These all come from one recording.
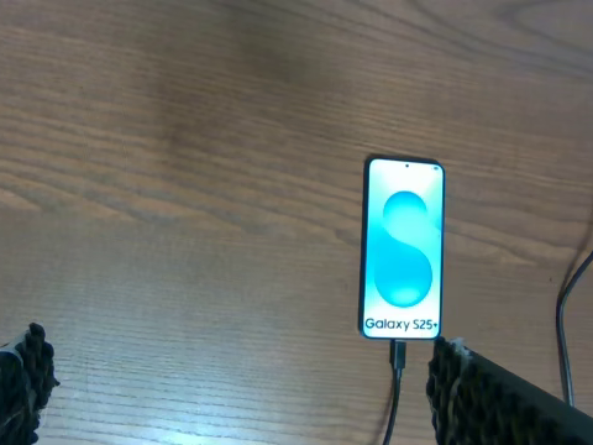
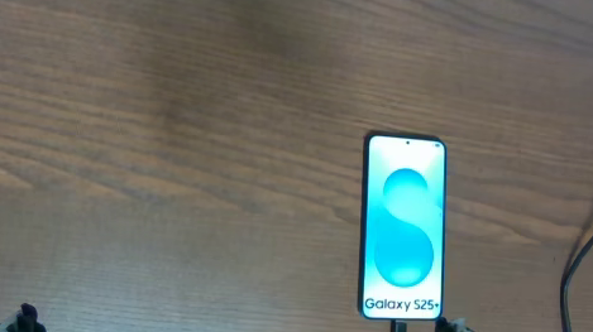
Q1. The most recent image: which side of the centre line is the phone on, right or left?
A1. right

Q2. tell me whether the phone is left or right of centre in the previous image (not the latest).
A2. right

